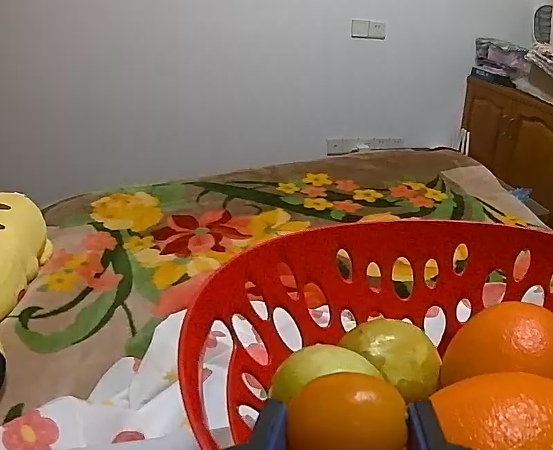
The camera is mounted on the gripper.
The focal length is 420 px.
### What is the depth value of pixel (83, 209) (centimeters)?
110.0cm

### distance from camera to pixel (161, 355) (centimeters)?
52.2cm

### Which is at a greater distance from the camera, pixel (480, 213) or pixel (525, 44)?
pixel (525, 44)

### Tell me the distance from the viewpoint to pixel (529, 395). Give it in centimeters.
11.5cm

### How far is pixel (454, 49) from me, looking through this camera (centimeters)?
196.7cm

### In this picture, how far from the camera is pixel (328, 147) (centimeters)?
212.4cm

